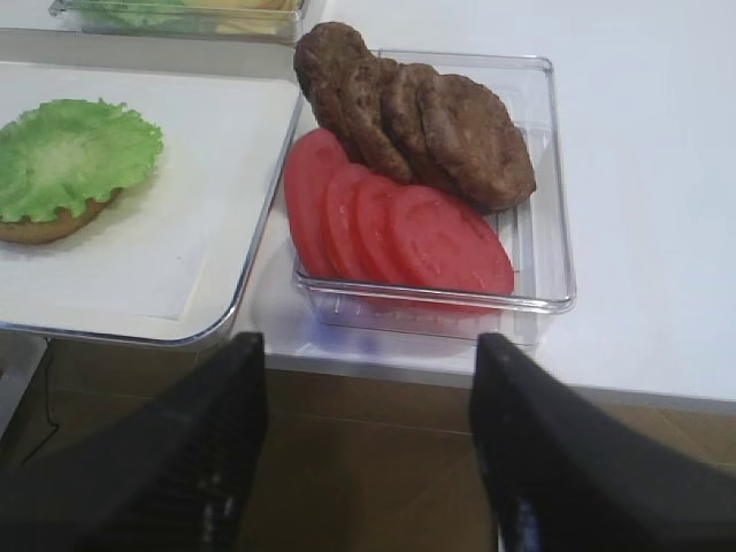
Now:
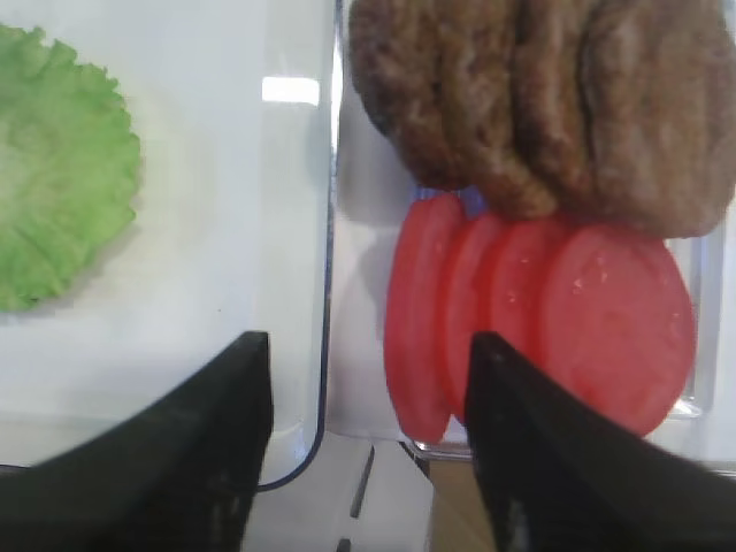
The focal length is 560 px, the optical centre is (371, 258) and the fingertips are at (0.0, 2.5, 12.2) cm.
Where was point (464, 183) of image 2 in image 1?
[352, 143]
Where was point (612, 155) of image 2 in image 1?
[432, 125]
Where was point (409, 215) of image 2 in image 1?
[303, 137]
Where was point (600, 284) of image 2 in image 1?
[436, 217]
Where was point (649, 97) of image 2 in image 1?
[454, 110]
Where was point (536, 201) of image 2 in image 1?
[395, 158]
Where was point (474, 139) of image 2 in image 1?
[355, 105]
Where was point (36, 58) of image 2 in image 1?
[115, 114]
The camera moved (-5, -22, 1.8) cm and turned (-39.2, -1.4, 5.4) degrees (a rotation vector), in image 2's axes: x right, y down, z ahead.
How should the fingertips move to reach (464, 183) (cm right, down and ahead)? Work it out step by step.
Same point in image 1: (352, 143)
Lens distortion: small
Without the rotation = (352, 143) rotated by (39.2, 1.4, -5.4) degrees = (318, -423)
Parallax in y = -423 - 183 = -606 px
Pixels from centre = -423 - 258 = -681 px
Depth = (focal length · move down - pixels from centre · move ahead) / parallax = (560 · (-22) - (-681) · 1.8) / (-606) = (-12320 - (-1225.8)) / (-606) = -11094.2 / (-606) = 18.3 cm
Right of the camera = (x - centre x) · depth / focal length = (464 - 371) · 18.3 / 560 = 3.0 cm
Down from the camera = (y - centre y) · depth / focal length = (183 - 258) · 18.3 / 560 = -2.5 cm
From the fingertips = (right, down, depth) - fingertips = (3.0, -2.5, 18.3) - (0.0, 2.5, 12.2) = (3.0, -5.0, 6.1) cm
If I closed now, would that point be between the fingertips? no
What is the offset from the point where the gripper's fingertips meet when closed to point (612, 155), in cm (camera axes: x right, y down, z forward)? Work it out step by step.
Same point in image 1: (432, 125)
Lens distortion: small
Without the rotation = (432, 125) rotated by (39.2, 1.4, -5.4) degrees = (441, -487)
Parallax in y = -487 - 155 = -642 px
Pixels from centre = -487 - 258 = -745 px
Depth = (focal length · move down - pixels from centre · move ahead) / parallax = (560 · (-22) - (-745) · 1.8) / (-642) = (-12320 - (-1341)) / (-642) = -10979 / (-642) = 17.1 cm
Right of the camera = (x - centre x) · depth / focal length = (612 - 371) · 17.1 / 560 = 7.4 cm
Down from the camera = (y - centre y) · depth / focal length = (155 - 258) · 17.1 / 560 = -3.1 cm
From the fingertips = (right, down, depth) - fingertips = (7.4, -3.1, 17.1) - (0.0, 2.5, 12.2) = (7.4, -5.6, 4.9) cm
If I closed now, would that point be between the fingertips? no
